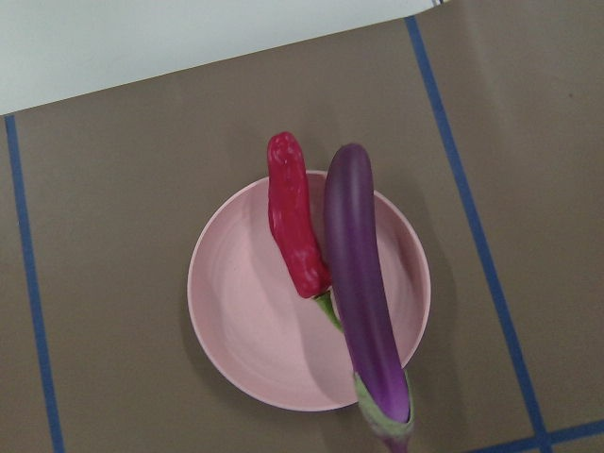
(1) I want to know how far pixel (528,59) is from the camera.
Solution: About 41 centimeters
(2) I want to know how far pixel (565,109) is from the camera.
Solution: About 40 centimeters
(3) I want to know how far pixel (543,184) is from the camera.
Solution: About 39 centimeters
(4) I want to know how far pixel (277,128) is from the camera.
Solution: About 41 centimeters
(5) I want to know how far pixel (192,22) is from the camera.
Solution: About 54 centimeters
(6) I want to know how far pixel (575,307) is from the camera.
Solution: About 37 centimeters
